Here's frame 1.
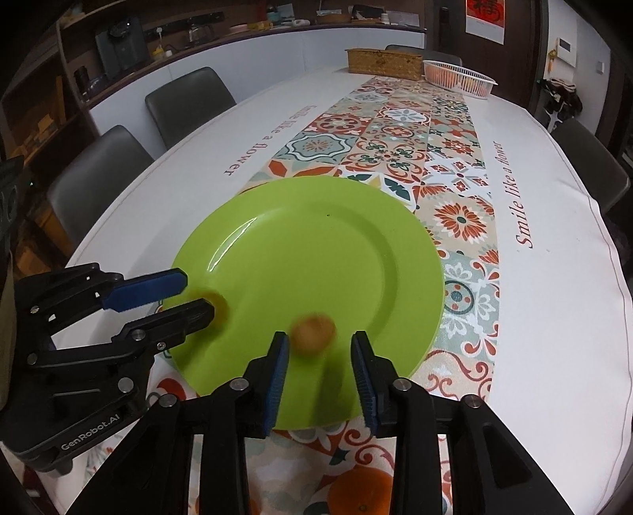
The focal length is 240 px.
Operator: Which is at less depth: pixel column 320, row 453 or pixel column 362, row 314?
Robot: Depth-wise, of pixel column 320, row 453 and pixel column 362, row 314, the nearer is pixel column 320, row 453.
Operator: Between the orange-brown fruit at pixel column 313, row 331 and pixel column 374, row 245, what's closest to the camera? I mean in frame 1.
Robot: Between the orange-brown fruit at pixel column 313, row 331 and pixel column 374, row 245, the one that comes first in depth is the orange-brown fruit at pixel column 313, row 331.
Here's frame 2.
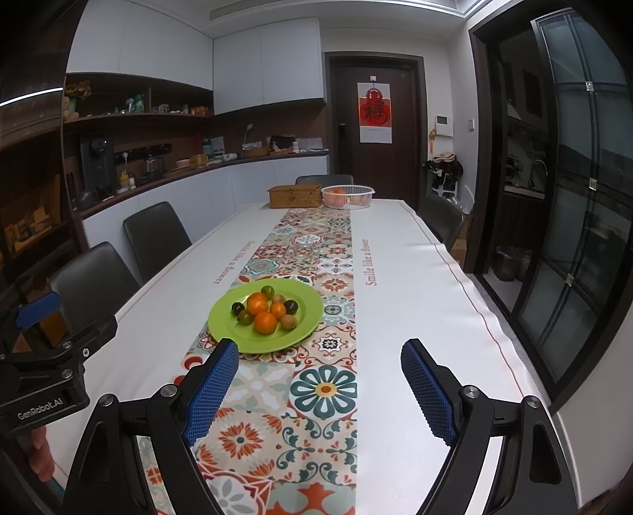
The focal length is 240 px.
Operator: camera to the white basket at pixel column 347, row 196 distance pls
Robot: The white basket at pixel column 347, row 196 has a depth from the camera of 107 cm.
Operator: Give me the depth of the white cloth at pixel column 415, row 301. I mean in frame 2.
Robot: From the lens, the white cloth at pixel column 415, row 301 is about 47 cm away.
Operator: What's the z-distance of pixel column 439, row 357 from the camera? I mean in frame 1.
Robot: From the lens, pixel column 439, row 357 is about 15 cm away.
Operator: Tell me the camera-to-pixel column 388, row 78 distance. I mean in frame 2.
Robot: The camera sees pixel column 388, row 78 at a depth of 183 cm.
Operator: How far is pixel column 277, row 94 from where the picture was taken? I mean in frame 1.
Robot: The depth of pixel column 277, row 94 is 53 cm.
